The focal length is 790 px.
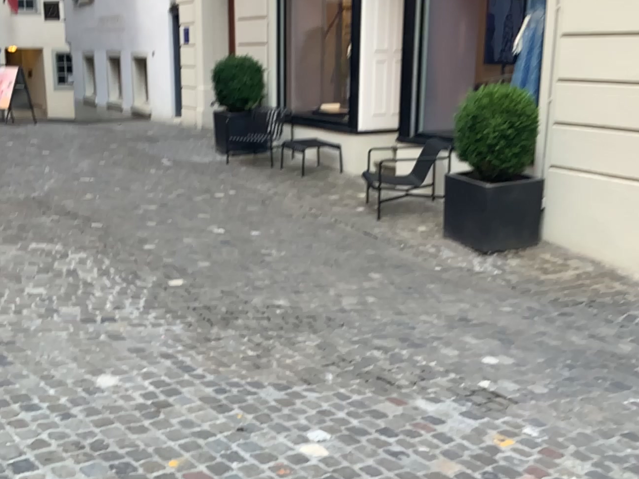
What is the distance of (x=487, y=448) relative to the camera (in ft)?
11.1

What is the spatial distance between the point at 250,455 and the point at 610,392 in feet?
7.04

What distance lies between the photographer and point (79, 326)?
4314mm

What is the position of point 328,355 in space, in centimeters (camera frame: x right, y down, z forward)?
(5, 63, 429)

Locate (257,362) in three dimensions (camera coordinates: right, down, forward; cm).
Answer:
(-32, 63, 405)

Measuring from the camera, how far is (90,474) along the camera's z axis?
2.75 m

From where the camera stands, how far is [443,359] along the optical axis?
4.47 m

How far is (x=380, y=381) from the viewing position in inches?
157

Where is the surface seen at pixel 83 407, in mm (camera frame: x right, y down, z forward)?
(-993, 707, 3282)

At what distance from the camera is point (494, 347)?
481 centimetres

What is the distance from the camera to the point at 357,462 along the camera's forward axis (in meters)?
3.08

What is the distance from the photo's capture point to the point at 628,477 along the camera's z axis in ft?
10.6

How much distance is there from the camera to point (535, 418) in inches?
148
